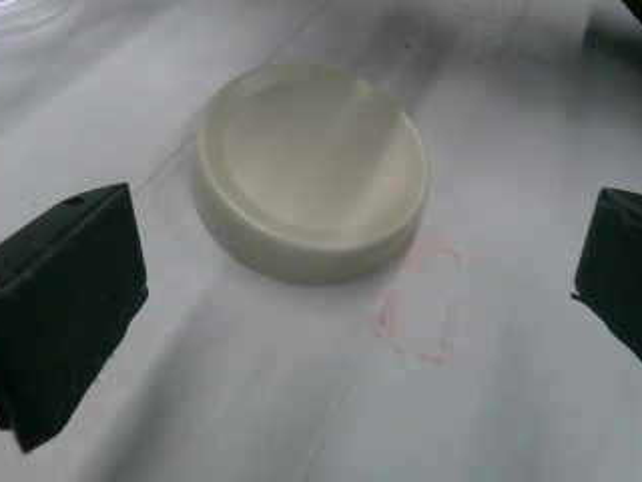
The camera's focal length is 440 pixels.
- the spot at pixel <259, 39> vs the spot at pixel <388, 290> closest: The spot at pixel <388, 290>
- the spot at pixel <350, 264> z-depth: 14.2 cm
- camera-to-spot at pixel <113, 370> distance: 12.1 cm
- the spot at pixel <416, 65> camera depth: 21.1 cm
